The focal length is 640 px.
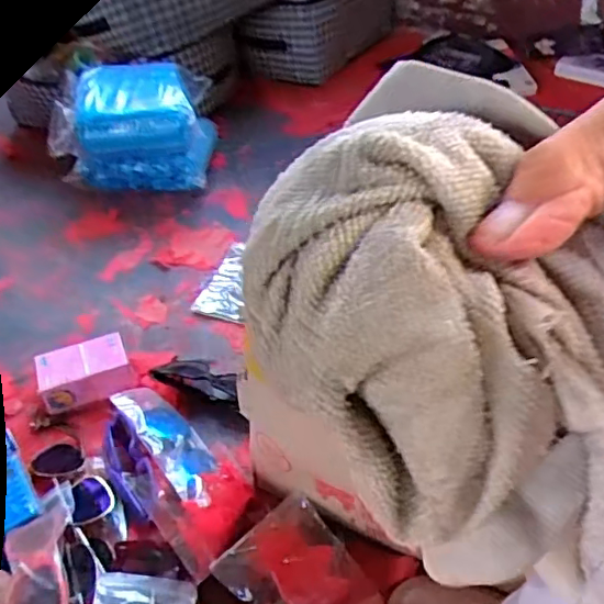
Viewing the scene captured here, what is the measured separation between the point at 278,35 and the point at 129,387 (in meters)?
0.865

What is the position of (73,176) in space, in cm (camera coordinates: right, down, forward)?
(-38.4, -21.1, 106.9)

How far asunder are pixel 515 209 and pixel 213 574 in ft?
1.697

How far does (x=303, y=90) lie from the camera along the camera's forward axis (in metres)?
1.208

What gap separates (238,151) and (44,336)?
0.504 metres

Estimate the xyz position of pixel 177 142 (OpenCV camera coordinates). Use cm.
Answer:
(-19.8, -25.4, 101.2)

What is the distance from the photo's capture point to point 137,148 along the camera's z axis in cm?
102.4

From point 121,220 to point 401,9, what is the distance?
0.863 meters

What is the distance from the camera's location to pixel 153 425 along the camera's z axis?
74.1 centimetres

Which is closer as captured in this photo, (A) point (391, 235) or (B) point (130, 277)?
(A) point (391, 235)

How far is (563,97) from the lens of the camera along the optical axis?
137.1 cm

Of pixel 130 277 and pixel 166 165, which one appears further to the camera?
pixel 166 165

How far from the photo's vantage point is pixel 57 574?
582 millimetres

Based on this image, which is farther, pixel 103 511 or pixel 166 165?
pixel 166 165

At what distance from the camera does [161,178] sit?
3.558 ft

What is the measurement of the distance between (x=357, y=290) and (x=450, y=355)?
0.077 ft

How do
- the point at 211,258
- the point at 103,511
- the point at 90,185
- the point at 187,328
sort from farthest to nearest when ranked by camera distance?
the point at 90,185 > the point at 211,258 > the point at 187,328 > the point at 103,511

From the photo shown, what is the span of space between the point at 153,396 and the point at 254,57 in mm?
815

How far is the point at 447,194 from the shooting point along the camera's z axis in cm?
14.8

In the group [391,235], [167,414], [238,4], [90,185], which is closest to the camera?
[391,235]

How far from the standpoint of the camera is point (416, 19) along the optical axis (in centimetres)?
152.2

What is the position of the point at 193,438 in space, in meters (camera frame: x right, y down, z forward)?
(-0.122, 0.155, 0.722)

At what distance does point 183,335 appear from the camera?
0.870 m
